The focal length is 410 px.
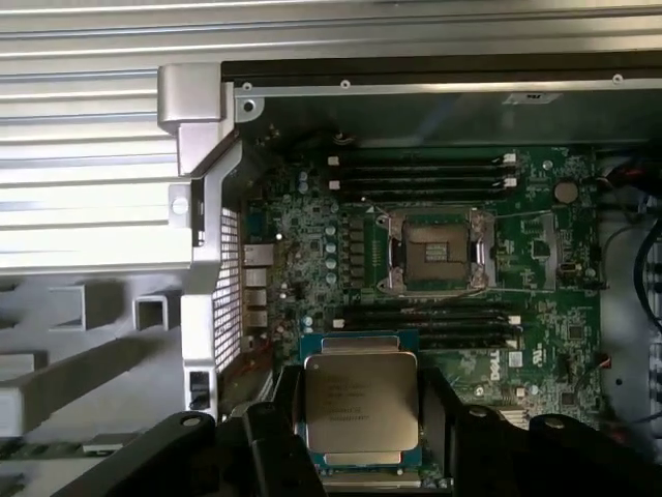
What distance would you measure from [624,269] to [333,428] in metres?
0.355

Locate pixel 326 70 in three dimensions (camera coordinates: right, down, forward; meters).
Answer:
(-0.002, -0.093, 0.207)

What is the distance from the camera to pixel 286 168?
1.178 ft

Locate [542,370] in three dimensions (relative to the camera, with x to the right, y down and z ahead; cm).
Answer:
(18.6, 10.3, 35.5)

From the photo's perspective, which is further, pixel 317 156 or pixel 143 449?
pixel 317 156

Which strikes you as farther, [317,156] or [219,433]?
[317,156]

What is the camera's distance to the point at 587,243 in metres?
0.355

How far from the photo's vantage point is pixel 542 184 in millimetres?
355

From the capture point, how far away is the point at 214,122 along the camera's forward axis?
21.0 centimetres

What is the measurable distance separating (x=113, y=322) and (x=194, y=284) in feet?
0.698

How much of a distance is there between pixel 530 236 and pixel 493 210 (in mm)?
39

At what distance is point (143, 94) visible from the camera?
0.378 metres

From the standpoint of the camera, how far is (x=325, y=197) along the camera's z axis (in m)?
0.357

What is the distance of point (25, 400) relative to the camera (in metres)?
0.238

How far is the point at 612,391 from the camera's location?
0.368 metres

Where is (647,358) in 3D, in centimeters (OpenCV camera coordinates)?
(28.8, 9.6, 36.6)

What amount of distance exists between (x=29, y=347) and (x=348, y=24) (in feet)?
1.388

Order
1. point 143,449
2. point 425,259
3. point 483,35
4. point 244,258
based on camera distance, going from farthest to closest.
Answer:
point 483,35, point 425,259, point 244,258, point 143,449

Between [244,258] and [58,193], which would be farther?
[58,193]

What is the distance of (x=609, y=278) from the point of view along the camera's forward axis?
36.7 cm

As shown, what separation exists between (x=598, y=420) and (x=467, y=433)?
349 millimetres

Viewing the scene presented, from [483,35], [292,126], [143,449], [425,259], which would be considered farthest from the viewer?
[483,35]

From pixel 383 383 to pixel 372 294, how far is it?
221 mm
